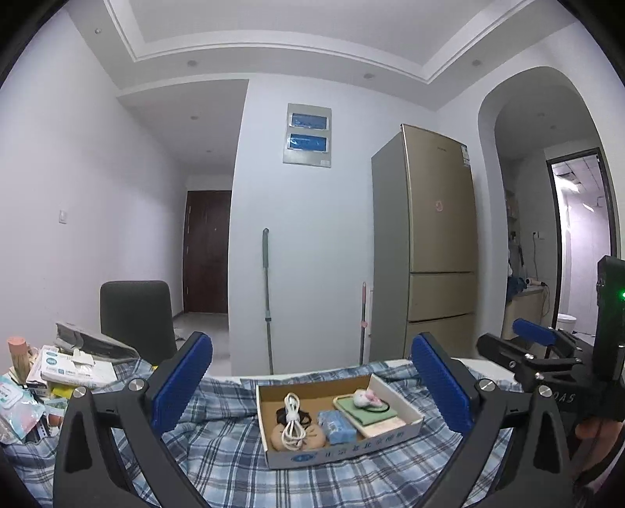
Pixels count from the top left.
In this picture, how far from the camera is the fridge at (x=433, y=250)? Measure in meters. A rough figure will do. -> 1.1m.
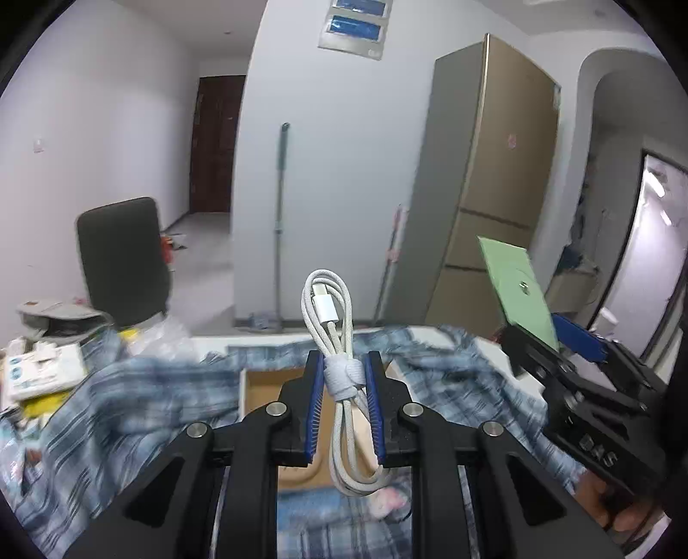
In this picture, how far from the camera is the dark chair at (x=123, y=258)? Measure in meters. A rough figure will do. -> 0.7m.
